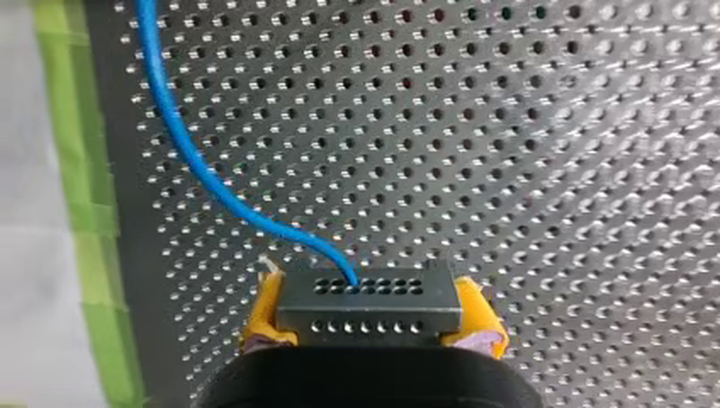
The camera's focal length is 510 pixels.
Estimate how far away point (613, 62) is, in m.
0.309
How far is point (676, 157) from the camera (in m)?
0.323
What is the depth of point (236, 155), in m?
0.369
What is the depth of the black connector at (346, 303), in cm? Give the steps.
Real span ~ 4.0 cm
Endpoints: (277, 303), (461, 305)
Span in the image = sqrt((461 - 277)**2 + (305 - 303)**2) = 184 px
Depth = focal length * real span / span in the image = 510 * 4.0 / 184 = 11.1 cm
